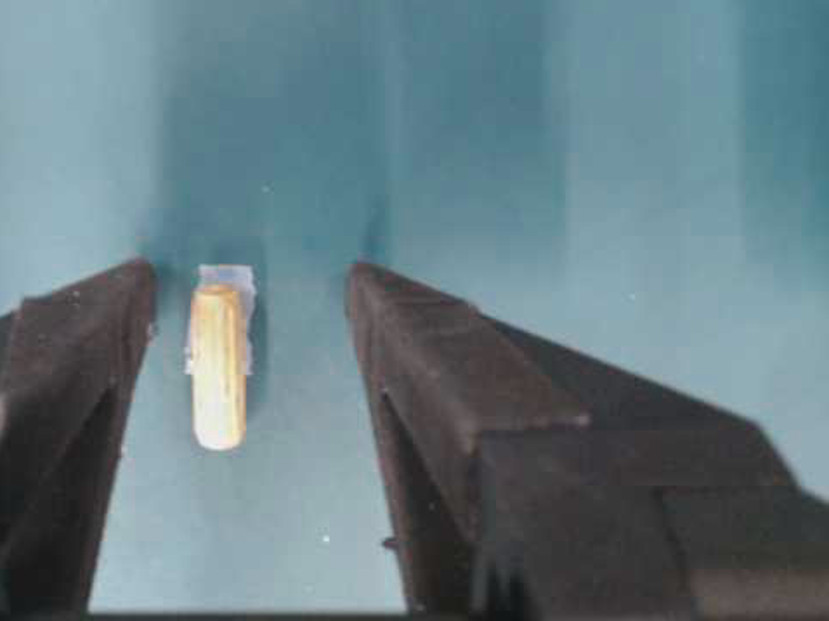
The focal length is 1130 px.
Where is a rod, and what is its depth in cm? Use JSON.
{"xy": [219, 366], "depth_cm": 17.6}
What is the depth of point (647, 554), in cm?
7.7
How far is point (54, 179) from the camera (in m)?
0.176
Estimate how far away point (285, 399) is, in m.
0.184
